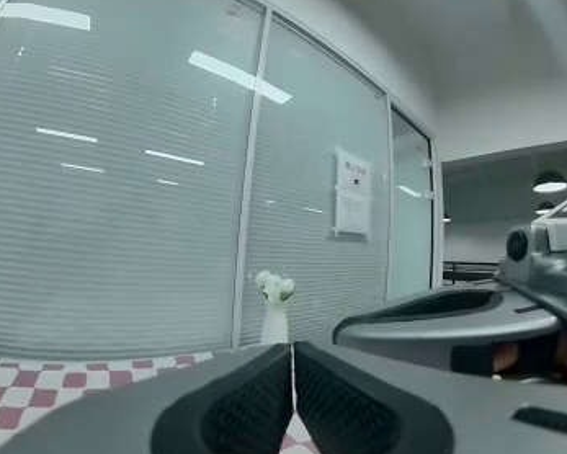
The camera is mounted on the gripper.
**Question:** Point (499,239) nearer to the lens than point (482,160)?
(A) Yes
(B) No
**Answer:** B

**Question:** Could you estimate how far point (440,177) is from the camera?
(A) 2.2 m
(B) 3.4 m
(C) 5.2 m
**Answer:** A

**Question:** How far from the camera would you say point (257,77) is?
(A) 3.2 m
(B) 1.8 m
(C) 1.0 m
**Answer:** C

